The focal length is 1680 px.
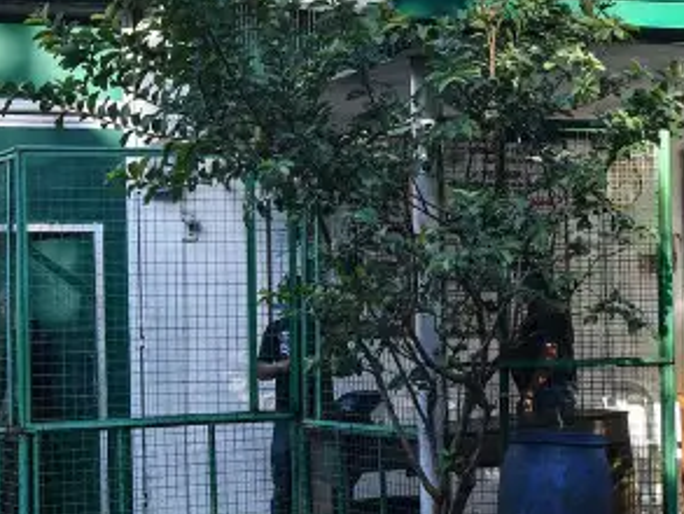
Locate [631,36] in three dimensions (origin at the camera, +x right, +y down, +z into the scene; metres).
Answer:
(1.47, -1.12, 8.64)

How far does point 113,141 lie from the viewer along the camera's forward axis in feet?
35.5

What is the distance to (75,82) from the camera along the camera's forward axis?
25.9 ft

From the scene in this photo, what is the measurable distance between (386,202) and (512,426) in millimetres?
1462

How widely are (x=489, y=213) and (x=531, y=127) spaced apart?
0.52 metres

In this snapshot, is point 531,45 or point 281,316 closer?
point 531,45

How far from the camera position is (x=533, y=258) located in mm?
7902

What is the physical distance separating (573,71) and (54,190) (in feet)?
12.2

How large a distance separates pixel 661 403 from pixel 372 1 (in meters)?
2.59

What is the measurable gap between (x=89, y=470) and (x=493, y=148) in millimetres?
3182

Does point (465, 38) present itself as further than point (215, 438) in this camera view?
No

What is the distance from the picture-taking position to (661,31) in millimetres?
8998

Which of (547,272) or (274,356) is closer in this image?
(547,272)

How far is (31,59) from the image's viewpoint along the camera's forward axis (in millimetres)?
10756

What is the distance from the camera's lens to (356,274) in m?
7.95

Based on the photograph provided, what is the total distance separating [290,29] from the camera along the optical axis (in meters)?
7.87

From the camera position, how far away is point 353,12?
785 cm

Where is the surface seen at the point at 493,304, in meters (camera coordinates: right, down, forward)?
(0.72, 0.23, 8.08)

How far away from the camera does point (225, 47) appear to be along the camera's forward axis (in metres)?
7.69

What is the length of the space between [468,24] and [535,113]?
0.53 meters

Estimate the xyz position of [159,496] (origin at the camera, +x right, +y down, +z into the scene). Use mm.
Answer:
(-1083, 1423, 9973)
